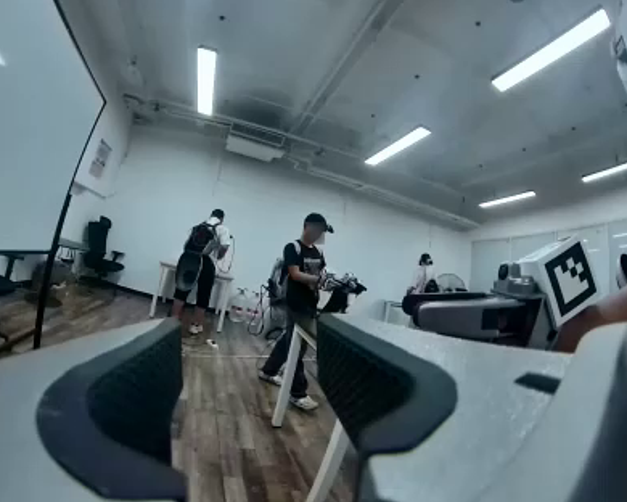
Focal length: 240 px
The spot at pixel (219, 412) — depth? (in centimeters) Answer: Its depth is about 155.2 centimeters.
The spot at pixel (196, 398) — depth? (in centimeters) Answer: Its depth is about 162.1 centimeters.
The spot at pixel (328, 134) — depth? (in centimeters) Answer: Its depth is about 458.1 centimeters.
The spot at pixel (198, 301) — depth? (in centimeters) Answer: Its depth is about 291.5 centimeters.
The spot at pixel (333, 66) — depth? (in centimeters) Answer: Its depth is about 266.3 centimeters.
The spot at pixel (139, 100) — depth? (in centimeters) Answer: Its depth is about 278.9 centimeters.
